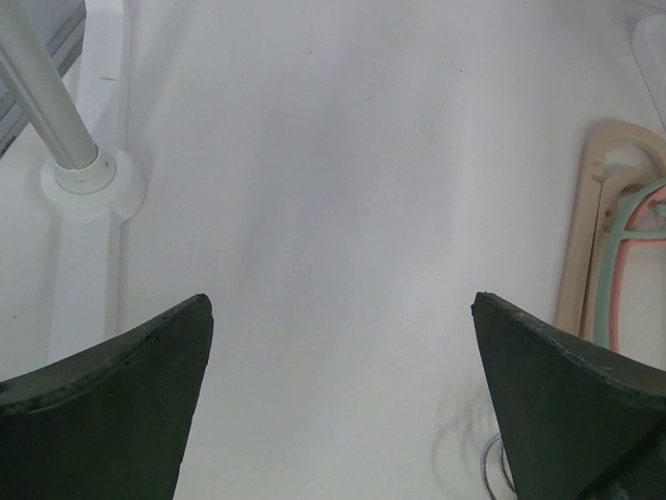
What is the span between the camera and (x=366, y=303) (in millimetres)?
306

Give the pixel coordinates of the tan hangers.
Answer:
[579,240]

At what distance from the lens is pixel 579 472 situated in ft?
0.268

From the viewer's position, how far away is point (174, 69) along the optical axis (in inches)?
15.06

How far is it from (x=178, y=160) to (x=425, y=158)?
194mm

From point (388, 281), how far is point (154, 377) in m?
0.224

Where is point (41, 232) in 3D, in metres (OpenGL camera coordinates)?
(-0.197, 0.012, -0.307)

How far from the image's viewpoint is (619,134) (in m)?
0.389

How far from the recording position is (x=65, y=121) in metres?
0.250

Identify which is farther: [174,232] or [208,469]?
[174,232]

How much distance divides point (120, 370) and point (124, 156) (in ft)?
0.845

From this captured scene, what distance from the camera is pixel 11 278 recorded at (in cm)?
29.2

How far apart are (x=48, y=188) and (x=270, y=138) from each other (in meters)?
0.157

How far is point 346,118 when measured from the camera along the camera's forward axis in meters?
0.375

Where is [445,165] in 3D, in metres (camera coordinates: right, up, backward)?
(0.093, 0.069, -0.364)

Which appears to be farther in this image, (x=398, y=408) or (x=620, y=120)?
(x=620, y=120)

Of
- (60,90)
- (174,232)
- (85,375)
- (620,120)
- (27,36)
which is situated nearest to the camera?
(85,375)

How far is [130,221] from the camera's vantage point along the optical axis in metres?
0.316
